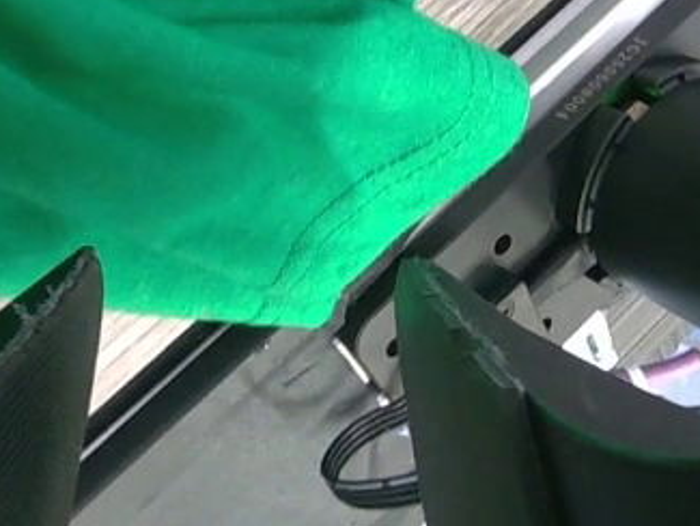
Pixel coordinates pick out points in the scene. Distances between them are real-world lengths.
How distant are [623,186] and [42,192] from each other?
15.5cm

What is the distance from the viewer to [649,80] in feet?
0.742

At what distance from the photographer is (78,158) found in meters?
0.115

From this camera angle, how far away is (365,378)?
234 mm

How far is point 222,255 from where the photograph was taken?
0.514 ft

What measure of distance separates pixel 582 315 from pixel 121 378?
144 millimetres

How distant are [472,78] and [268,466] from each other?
0.127 m

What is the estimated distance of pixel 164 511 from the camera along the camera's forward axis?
0.217 meters

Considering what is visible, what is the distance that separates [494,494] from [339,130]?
2.61 inches

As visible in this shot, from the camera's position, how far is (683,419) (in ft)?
0.264

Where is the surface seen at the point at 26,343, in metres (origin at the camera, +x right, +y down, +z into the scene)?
(-0.038, 0.010, 0.099)

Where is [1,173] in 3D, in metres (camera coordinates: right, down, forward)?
(-0.047, -0.012, 0.109)

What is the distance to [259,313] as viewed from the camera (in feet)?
0.600

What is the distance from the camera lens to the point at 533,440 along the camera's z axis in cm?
8.1

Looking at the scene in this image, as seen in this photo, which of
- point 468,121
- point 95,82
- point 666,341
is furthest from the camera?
point 666,341

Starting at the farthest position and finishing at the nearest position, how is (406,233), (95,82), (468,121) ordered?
(406,233) > (468,121) > (95,82)

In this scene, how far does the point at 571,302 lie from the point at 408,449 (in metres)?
0.064

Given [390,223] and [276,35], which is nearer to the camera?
[276,35]

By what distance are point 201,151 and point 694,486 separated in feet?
0.305

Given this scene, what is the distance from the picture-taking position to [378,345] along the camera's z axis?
22.4 centimetres

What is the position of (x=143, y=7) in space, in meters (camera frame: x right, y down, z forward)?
(-0.029, -0.036, 0.116)

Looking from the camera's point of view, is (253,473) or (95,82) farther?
(253,473)

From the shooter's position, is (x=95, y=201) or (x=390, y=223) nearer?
(x=95, y=201)
